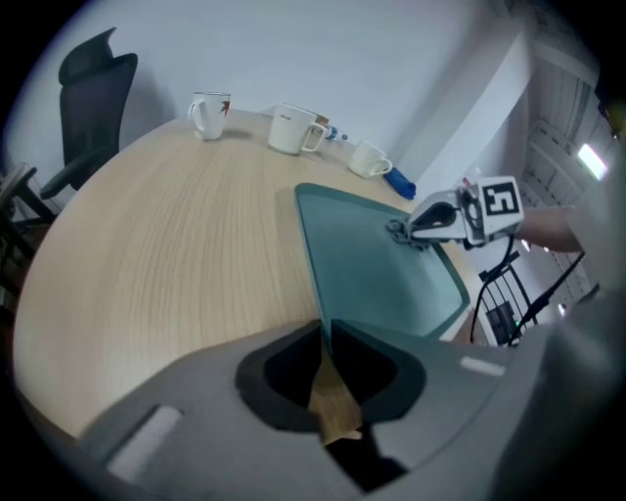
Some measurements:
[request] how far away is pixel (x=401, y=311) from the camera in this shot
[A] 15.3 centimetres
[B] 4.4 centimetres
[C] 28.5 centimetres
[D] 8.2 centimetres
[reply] A
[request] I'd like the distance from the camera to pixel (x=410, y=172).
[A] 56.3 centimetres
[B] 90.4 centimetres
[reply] B
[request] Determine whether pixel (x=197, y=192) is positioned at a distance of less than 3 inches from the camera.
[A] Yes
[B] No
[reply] B
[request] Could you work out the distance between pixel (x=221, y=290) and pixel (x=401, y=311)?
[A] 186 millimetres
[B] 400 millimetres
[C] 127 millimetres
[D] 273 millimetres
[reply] A
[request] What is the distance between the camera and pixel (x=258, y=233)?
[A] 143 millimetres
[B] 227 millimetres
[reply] A
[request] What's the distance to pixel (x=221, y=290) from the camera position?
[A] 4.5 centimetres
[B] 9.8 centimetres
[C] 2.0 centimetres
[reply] B
